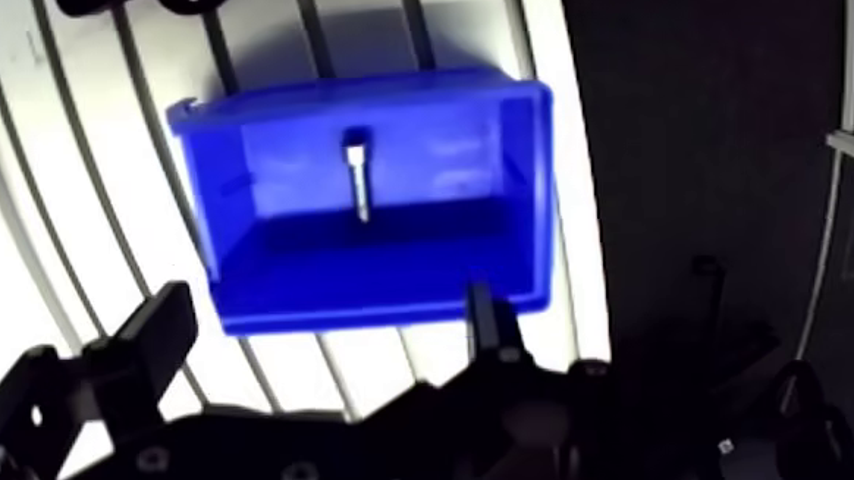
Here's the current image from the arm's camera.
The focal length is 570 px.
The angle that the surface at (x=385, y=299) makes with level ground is 83 degrees.
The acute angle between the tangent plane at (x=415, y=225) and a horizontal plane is 37 degrees.
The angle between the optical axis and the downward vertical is 25 degrees.
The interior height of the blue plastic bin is 72 mm.
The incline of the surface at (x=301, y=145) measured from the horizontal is 2 degrees.
